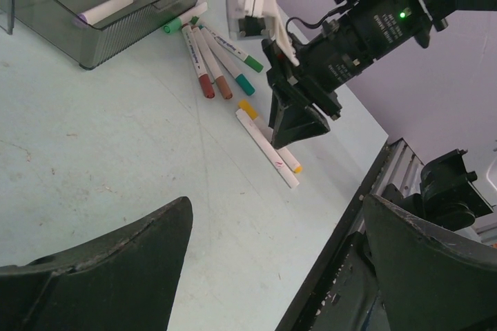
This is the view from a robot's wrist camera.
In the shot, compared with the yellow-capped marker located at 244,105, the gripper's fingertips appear lower.
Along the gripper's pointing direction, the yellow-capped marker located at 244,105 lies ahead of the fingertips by 23.1cm.
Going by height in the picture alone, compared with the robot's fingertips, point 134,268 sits lower.
